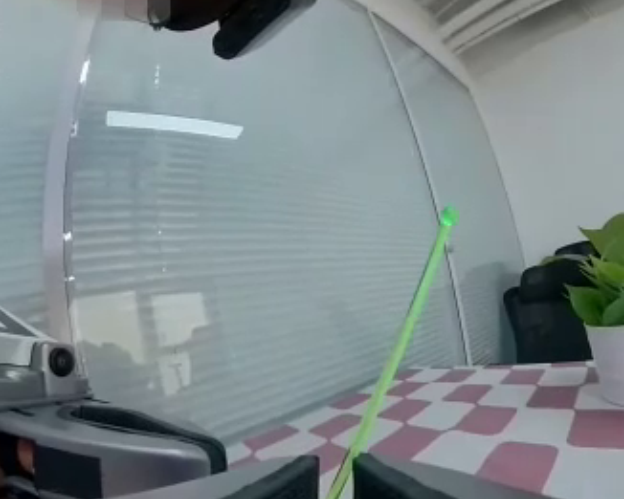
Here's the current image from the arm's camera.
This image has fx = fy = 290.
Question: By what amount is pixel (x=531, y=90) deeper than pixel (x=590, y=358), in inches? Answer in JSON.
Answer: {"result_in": 40.0}

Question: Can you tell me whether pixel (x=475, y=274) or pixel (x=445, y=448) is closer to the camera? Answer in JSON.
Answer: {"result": "pixel (x=445, y=448)"}

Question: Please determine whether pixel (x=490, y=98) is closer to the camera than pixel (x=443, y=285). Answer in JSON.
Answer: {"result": false}

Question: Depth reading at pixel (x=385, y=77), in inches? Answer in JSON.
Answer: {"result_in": 46.9}

